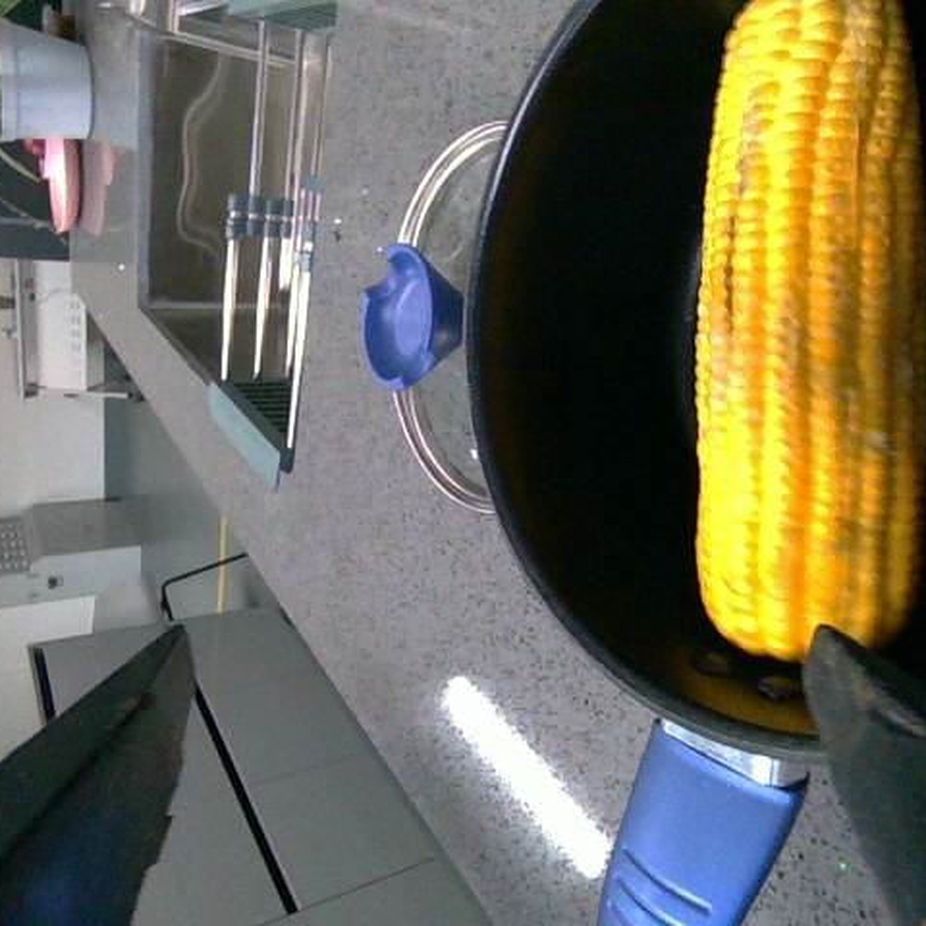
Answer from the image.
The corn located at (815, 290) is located 4.6 in from the end effector's fingertips.
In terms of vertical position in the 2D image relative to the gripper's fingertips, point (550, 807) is further down.
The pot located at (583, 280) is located 6.1 in from the end effector's fingertips.
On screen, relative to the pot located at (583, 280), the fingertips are lower.
